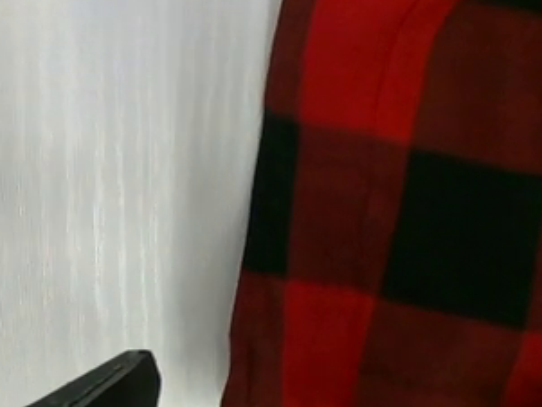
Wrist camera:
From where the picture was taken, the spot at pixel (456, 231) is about 17.9 cm away.
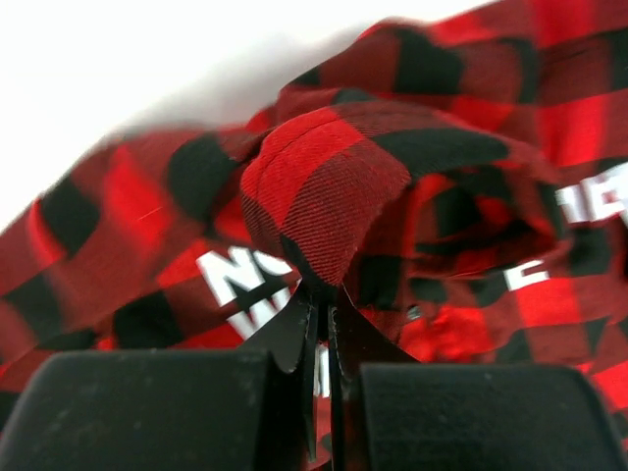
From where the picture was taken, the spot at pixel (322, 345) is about 10.2 cm away.
